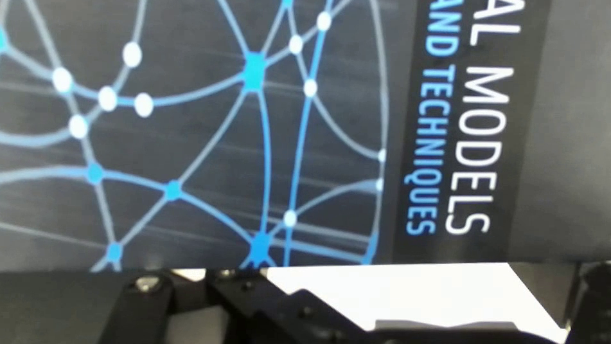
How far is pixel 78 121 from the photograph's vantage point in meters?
0.10

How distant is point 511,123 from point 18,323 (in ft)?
0.58

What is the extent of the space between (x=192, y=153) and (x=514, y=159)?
2.94 inches

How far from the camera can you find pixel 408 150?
0.10 metres

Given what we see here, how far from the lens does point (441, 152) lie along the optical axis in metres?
0.10

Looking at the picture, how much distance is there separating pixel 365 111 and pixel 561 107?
44 mm

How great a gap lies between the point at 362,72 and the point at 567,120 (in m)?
0.05

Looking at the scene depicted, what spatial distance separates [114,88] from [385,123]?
0.06 m

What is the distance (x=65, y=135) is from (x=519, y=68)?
0.335 ft

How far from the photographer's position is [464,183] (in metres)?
0.10

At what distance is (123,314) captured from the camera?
97 mm

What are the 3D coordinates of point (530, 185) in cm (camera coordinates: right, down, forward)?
(5.3, 0.3, 10.5)

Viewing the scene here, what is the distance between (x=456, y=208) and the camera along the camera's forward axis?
0.11 meters

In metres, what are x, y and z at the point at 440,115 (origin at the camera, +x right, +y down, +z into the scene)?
(0.030, -0.013, 0.099)

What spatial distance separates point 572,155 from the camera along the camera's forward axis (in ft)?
0.34

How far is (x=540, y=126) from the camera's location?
0.10 m

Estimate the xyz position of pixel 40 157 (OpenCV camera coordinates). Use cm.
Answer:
(-6.1, -0.3, 10.0)

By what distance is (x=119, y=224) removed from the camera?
0.10 meters
